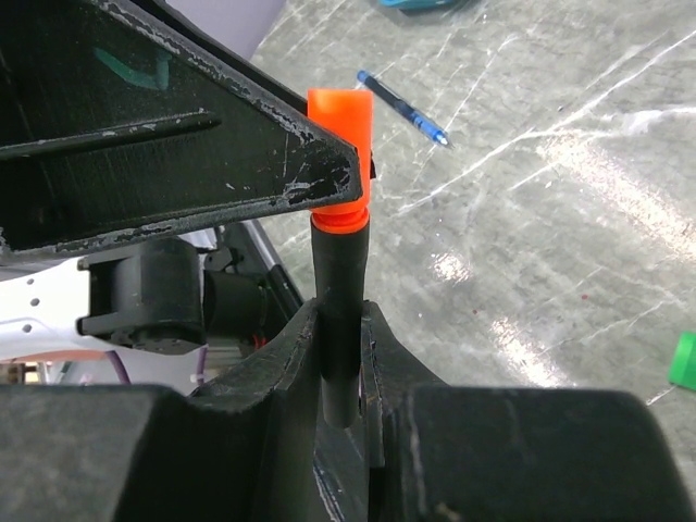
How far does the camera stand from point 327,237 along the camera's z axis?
0.11 meters

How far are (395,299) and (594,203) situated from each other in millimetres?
148

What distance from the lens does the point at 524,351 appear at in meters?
0.26

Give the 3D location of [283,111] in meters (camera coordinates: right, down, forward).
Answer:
(-0.016, -0.033, 0.096)

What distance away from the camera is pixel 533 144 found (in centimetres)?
27.8

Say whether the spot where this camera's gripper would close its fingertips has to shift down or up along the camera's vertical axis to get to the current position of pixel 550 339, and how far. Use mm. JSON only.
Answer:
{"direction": "down", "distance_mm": 30}

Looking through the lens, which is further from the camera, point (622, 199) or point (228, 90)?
point (622, 199)

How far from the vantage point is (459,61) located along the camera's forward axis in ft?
1.06

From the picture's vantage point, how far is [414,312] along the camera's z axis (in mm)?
314

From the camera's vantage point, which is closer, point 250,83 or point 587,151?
point 250,83

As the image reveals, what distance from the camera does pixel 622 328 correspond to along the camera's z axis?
0.23 meters

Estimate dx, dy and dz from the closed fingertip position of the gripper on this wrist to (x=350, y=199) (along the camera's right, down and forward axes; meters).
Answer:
(0.004, -0.033, -0.045)

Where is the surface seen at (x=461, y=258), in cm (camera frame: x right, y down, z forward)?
(7.4, 0.0, 29.8)

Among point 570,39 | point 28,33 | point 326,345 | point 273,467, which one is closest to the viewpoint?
point 273,467

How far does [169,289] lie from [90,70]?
0.23m

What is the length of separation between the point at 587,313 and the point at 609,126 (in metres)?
0.11

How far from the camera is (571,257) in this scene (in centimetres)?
25.3

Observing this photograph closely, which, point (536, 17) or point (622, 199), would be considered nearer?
point (622, 199)

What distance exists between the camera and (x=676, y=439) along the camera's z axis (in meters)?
0.21

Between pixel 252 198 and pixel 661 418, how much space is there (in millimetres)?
233

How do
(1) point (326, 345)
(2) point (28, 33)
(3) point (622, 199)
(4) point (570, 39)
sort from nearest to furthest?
1. (2) point (28, 33)
2. (1) point (326, 345)
3. (3) point (622, 199)
4. (4) point (570, 39)

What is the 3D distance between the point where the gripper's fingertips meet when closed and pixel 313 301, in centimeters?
1.4

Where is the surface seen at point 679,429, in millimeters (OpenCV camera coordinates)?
(161, 85, 210)

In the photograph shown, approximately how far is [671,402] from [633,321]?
43mm

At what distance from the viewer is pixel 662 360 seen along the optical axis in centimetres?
21.8

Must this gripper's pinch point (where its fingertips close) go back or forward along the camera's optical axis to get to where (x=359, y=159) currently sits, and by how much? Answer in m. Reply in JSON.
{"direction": "back", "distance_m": 0.045}

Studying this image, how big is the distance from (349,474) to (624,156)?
286 millimetres
